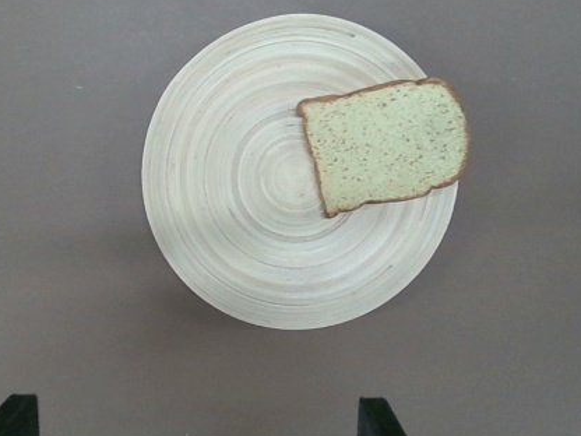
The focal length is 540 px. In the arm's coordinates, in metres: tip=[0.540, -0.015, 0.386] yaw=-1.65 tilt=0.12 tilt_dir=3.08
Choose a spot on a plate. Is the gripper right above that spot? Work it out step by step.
Plate: pixel (245, 232)
Going straight down, the gripper lands at: (223, 188)
Gap right in the picture ≈ 0.021 m
Gap up in the picture ≈ -0.046 m
Picture right, in the arm's axes = (cos(yaw), sin(yaw)) = (cos(-1.65), sin(-1.65)) = (-0.079, -0.997)
Picture up, in the arm's axes = (-sin(yaw), cos(yaw)) = (0.997, -0.079)
Move = gap right * picture right + gap up * picture up = 0.021 * (-0.079, -0.997) + (-0.046) * (0.997, -0.079) = (-0.048, -0.017) m
Goal = tip + move = (0.540, -0.015) + (-0.048, -0.017) = (0.492, -0.032) m
Length of the move = sqrt((-0.048)^2 + (-0.017)^2) = 0.051 m
Lined up (within 0.02 m)? 0.051 >= 0.02, so no
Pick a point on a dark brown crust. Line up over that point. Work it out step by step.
Dark brown crust: pixel (418, 81)
Going straight down, the gripper lands at: (223, 188)
Gap right in the picture ≈ 0.174 m
Gap up in the picture ≈ 0.099 m
Picture right, in the arm's axes = (cos(yaw), sin(yaw)) = (cos(-1.65), sin(-1.65)) = (-0.079, -0.997)
Picture up, in the arm's axes = (-sin(yaw), cos(yaw)) = (0.997, -0.079)
Move = gap right * picture right + gap up * picture up = 0.174 * (-0.079, -0.997) + 0.099 * (0.997, -0.079) = (0.085, -0.181) m
Goal = tip + move = (0.540, -0.015) + (0.085, -0.181) = (0.625, -0.196) m
Length of the move = sqrt(0.085^2 + (-0.181)^2) = 0.200 m
Lined up already (within 0.02 m)? 0.200 >= 0.02, so no
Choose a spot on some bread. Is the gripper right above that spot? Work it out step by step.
Bread: pixel (390, 141)
Going straight down, the gripper lands at: (223, 188)
Gap right in the picture ≈ 0.154 m
Gap up in the picture ≈ 0.045 m
Picture right, in the arm's axes = (cos(yaw), sin(yaw)) = (cos(-1.65), sin(-1.65)) = (-0.079, -0.997)
Picture up, in the arm's axes = (-sin(yaw), cos(yaw)) = (0.997, -0.079)
Move = gap right * picture right + gap up * picture up = 0.154 * (-0.079, -0.997) + 0.045 * (0.997, -0.079) = (0.033, -0.157) m
Goal = tip + move = (0.540, -0.015) + (0.033, -0.157) = (0.573, -0.172) m
Length of the move = sqrt(0.033^2 + (-0.157)^2) = 0.160 m
Lined up (within 0.02 m)? 0.160 >= 0.02, so no
